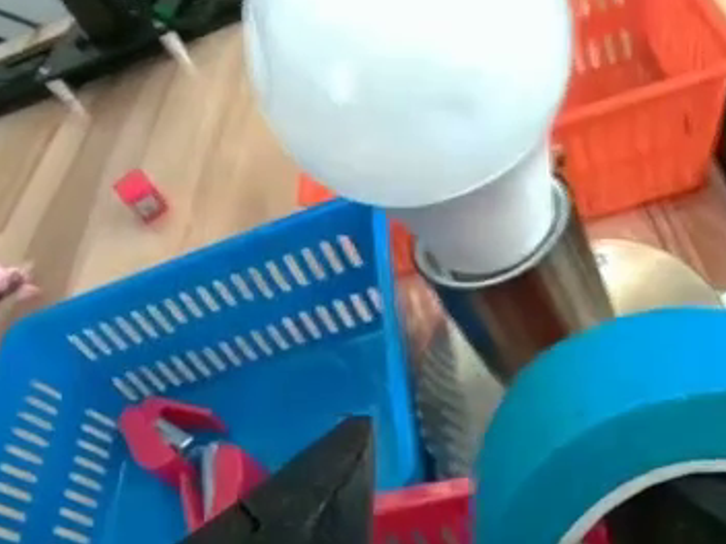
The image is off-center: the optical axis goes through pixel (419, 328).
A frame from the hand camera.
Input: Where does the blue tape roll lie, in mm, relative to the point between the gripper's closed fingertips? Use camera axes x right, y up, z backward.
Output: (19, 8, 36)
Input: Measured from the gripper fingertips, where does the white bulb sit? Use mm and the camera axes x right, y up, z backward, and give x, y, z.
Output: (-14, 61, 7)
